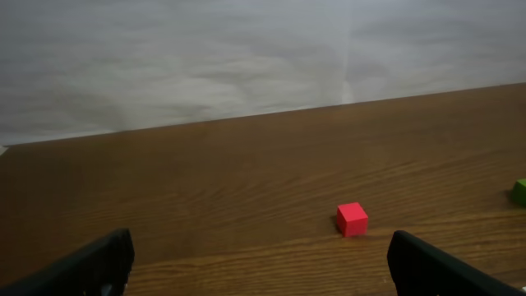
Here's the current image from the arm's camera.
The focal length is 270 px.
Spin the picture a full turn in its own plane. Which side of the red cube at (352, 219) is the green cube at (519, 191) on then, right or left? Answer in JSON. -> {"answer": "right"}
Would it be a mistake to describe the red cube at (352, 219) as being to the right of the green cube at (519, 191) in this photo? Answer in JSON. -> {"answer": "yes"}
